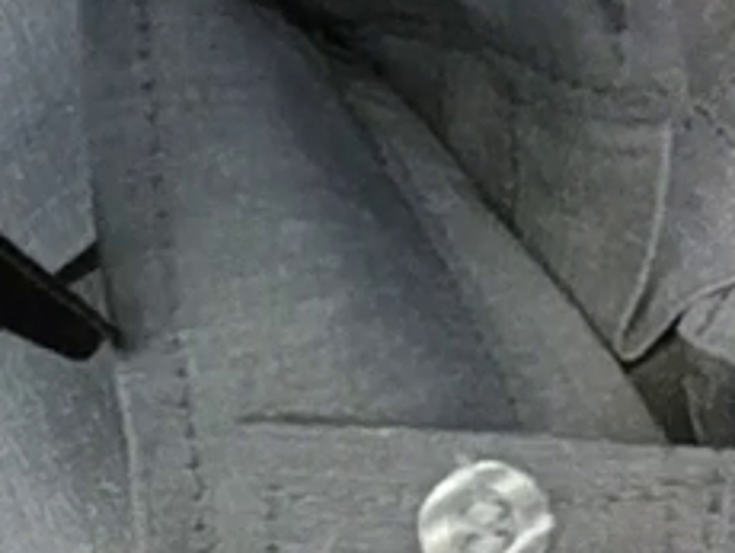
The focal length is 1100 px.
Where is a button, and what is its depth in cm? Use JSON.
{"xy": [480, 525], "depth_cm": 9.6}
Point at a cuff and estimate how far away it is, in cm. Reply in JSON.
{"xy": [407, 314], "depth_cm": 10.9}
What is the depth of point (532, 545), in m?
0.095
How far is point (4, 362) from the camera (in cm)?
18.8
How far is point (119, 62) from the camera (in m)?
0.114
